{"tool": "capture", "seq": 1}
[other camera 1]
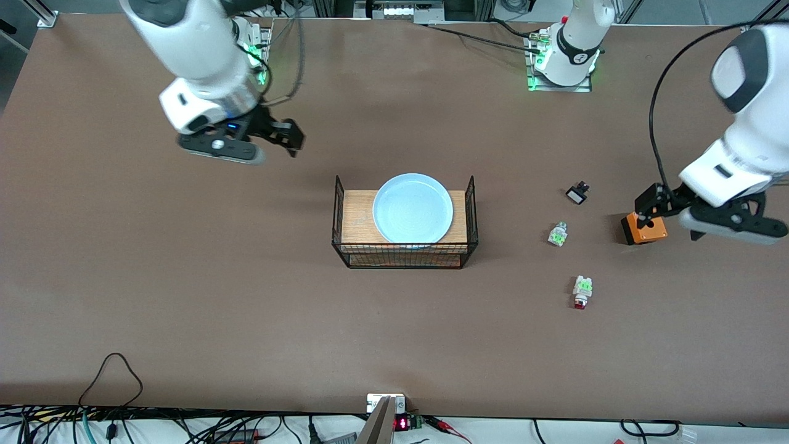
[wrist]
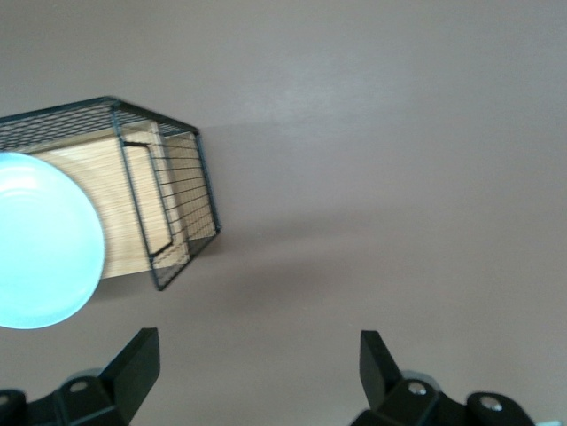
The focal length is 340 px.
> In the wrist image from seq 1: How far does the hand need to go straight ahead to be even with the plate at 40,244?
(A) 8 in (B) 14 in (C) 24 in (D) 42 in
(A) 8 in
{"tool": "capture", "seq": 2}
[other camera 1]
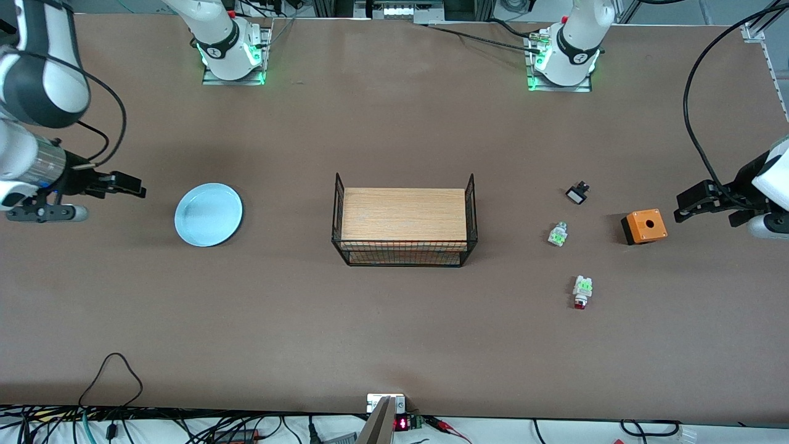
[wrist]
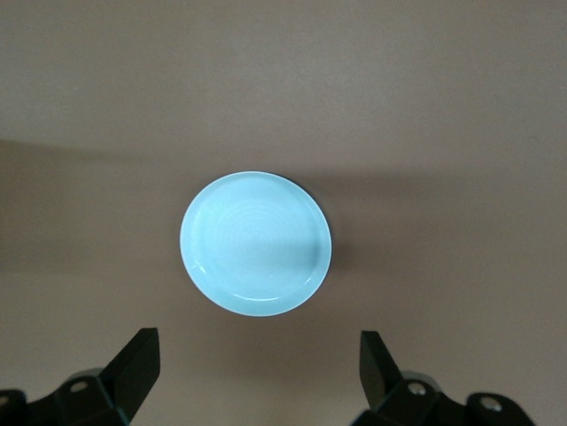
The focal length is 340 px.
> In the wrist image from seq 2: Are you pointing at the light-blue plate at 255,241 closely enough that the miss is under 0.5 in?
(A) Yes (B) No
(B) No
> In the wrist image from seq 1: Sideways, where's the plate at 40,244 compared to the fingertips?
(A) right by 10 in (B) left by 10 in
(B) left by 10 in
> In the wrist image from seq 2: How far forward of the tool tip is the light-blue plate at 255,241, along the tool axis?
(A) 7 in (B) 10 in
(B) 10 in
